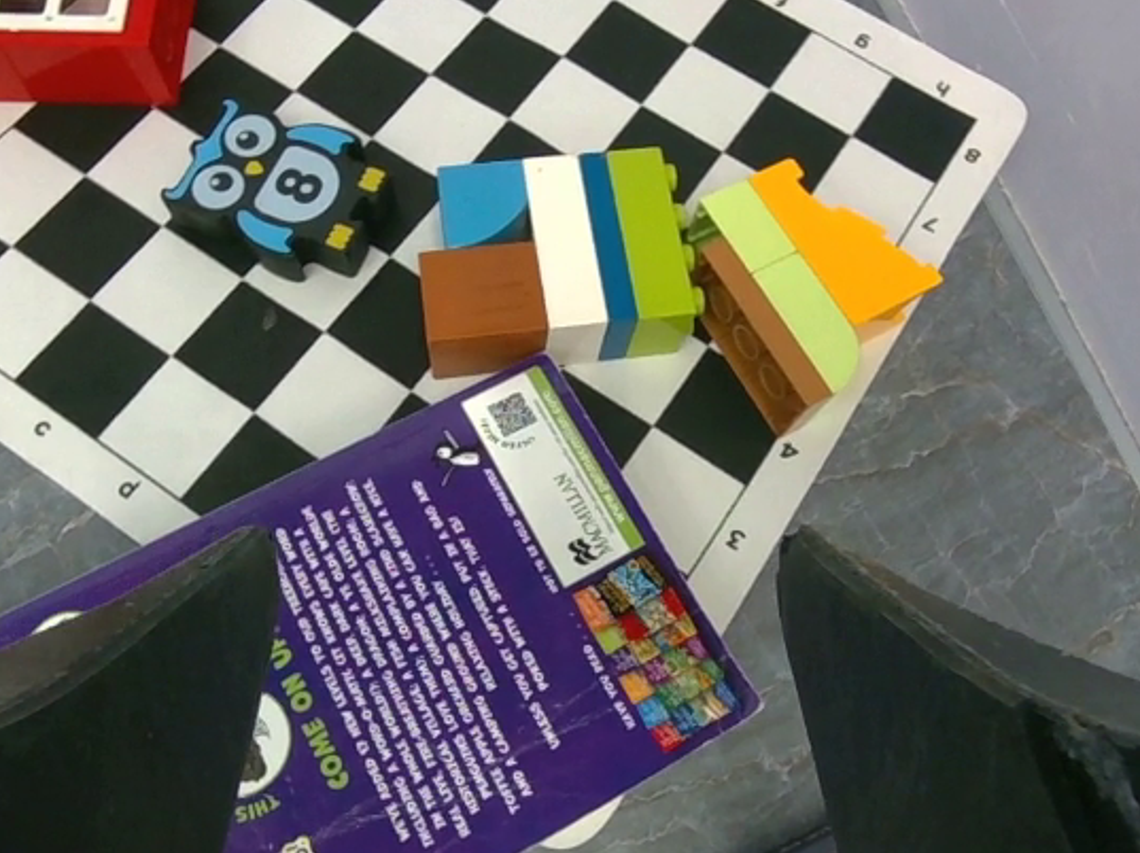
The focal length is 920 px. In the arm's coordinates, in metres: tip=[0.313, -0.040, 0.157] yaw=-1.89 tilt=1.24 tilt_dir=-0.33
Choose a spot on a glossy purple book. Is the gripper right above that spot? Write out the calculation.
Glossy purple book: pixel (491, 650)
Where the gripper would land: (513, 648)
Gap right in the picture ≈ -0.006 m
Gap up in the picture ≈ -0.001 m
Picture right, in the arm's axes = (cos(yaw), sin(yaw)) = (cos(-1.89), sin(-1.89)) = (-0.314, -0.949)
Picture up, in the arm's axes = (-sin(yaw), cos(yaw)) = (0.949, -0.314)
Move = gap right × picture right + gap up × picture up = -0.006 × (-0.314, -0.949) + (-0.001) × (0.949, -0.314) = (0.001, 0.006) m
New position = tip + move = (0.313, -0.040) + (0.001, 0.006) = (0.314, -0.034) m
Distance to move = √(0.001² + 0.006²) = 0.006 m
Lined up (within 0.02 m)? 0.006 < 0.02, so yes
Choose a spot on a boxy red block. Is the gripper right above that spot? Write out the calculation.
Boxy red block: pixel (35, 13)
Where the gripper would land: (513, 648)
Gap right in the picture ≈ -0.170 m
Gap up in the picture ≈ 0.214 m
Picture right, in the arm's axes = (cos(yaw), sin(yaw)) = (cos(-1.89), sin(-1.89)) = (-0.314, -0.949)
Picture up, in the arm's axes = (-sin(yaw), cos(yaw)) = (0.949, -0.314)
Move = gap right × picture right + gap up × picture up = -0.170 × (-0.314, -0.949) + 0.214 × (0.949, -0.314) = (0.256, 0.094) m
New position = tip + move = (0.313, -0.040) + (0.256, 0.094) = (0.569, 0.054) m
Distance to move = √(0.256² + 0.094²) = 0.273 m
Lined up (within 0.02 m)? 0.273 ≥ 0.02, so no
